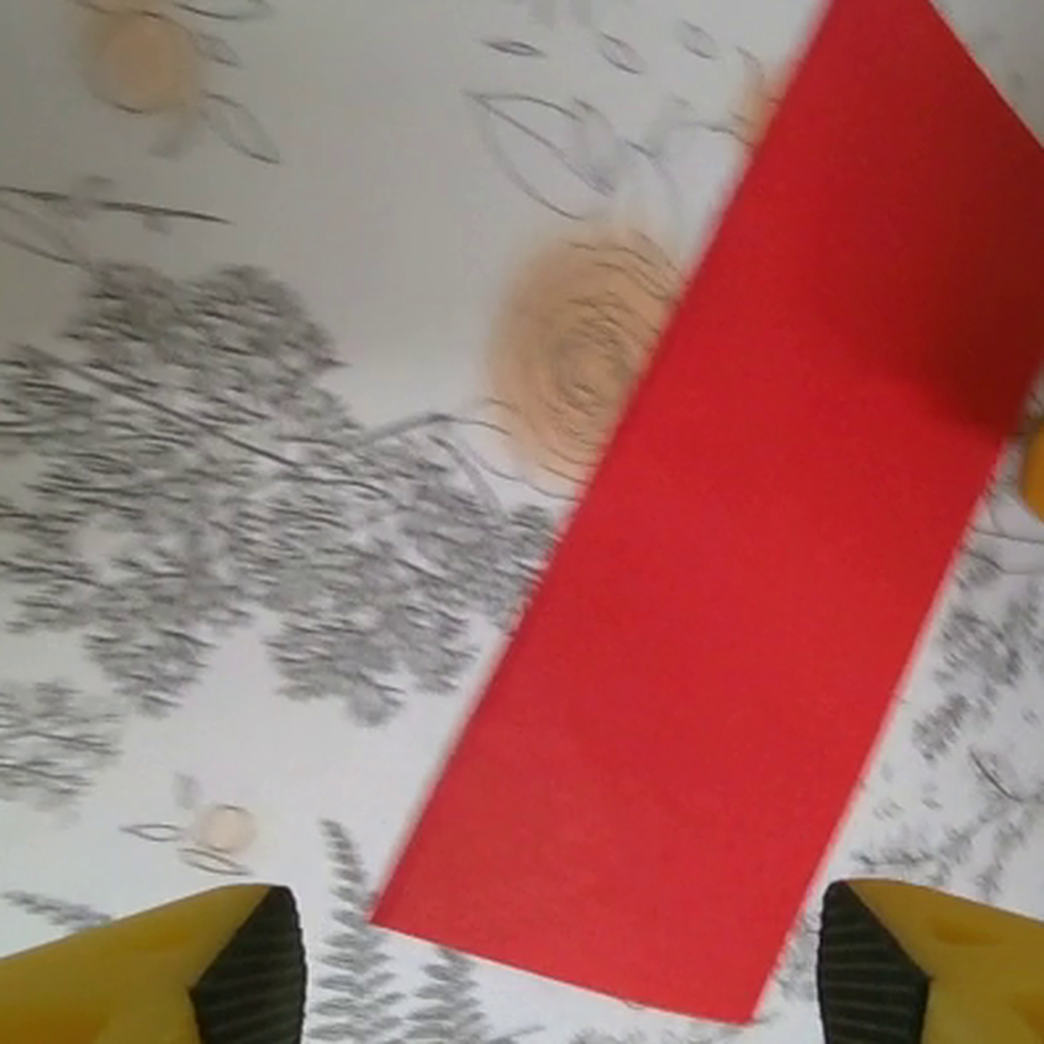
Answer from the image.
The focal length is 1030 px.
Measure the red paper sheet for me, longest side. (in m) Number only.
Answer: 0.190
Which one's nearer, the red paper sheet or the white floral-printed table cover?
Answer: white floral-printed table cover
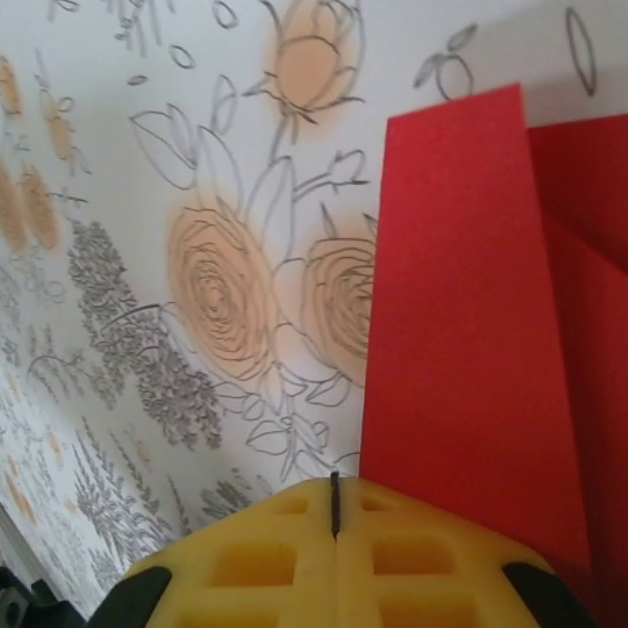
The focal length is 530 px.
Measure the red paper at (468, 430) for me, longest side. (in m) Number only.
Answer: 0.056
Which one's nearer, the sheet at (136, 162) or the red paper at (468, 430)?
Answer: red paper
